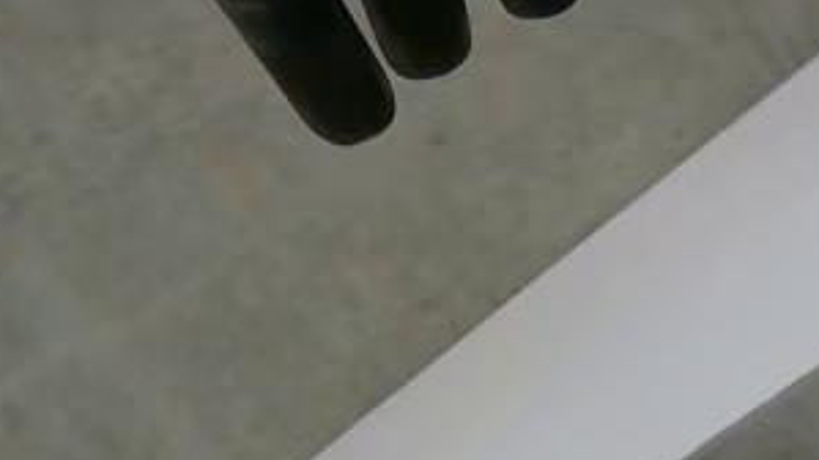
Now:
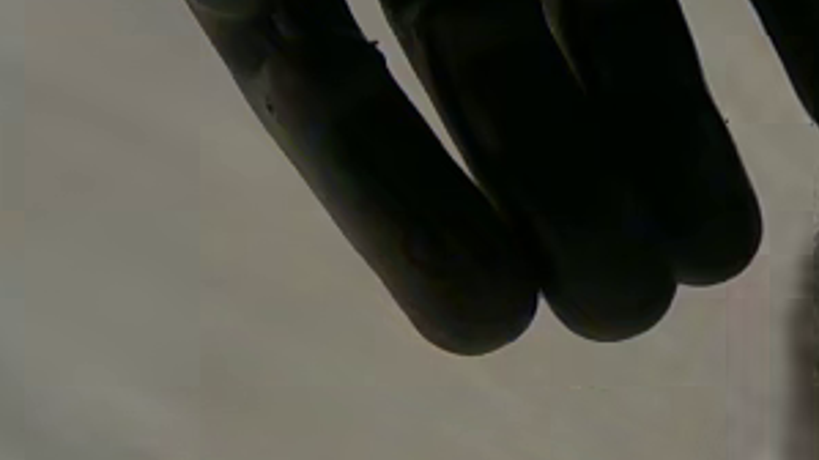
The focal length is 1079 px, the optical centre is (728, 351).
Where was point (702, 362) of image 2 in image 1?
[399, 170]
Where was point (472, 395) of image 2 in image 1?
[152, 140]
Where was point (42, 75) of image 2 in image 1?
out of view
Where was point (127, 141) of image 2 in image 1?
out of view
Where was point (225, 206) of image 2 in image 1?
out of view
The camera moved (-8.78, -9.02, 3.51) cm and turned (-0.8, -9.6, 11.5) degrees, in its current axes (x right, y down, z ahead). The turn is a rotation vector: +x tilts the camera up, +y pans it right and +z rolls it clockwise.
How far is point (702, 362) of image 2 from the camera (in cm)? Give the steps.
In image 1: (399, 170)
Lens distortion: small
Without the rotation = (399, 170) rotated by (0.8, 9.6, -11.5) degrees = (558, 211)
Shift in y = 211 - 362 = -151 px
Pixels from centre = 211 - 351 = -140 px
Depth = (focal length · move down - pixels from centre · move ahead) / shift = (1079 · (-9.02) - (-140) · 3.51) / (-151) = (-9732.58 - (-491.4)) / (-151) = -9241.18 / (-151) = 61.2 cm
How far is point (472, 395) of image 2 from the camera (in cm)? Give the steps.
In image 1: (152, 140)
Lens distortion: small
Without the rotation = (152, 140) rotated by (0.8, 9.6, -11.5) degrees = (336, 234)
Shift in y = 234 - 395 = -161 px
Pixels from centre = 234 - 351 = -117 px
Depth = (focal length · move down - pixels from centre · move ahead) / shift = (1079 · (-9.02) - (-117) · 3.51) / (-161) = (-9732.58 - (-410.67)) / (-161) = -9321.91 / (-161) = 57.9 cm
